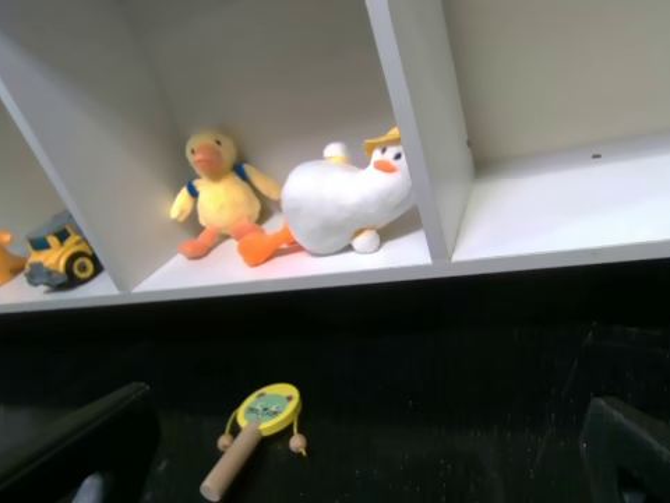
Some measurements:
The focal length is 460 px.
- dist the small yellow rattle drum near column 260, row 421 to the surface at column 635, row 125: 418 millimetres
- est. distance the surface at column 452, row 159 to the surface at column 614, row 475: 307 millimetres
- the small yellow rattle drum near column 260, row 421 camera distance: 340 millimetres
- the surface at column 452, row 159 camera distance: 362 millimetres
- 3D dist the surface at column 613, row 287 to the surface at column 352, row 282: 218 millimetres
- the surface at column 614, row 475 observed depth: 81 millimetres
- distance from camera to the surface at column 289, row 200: 373 millimetres
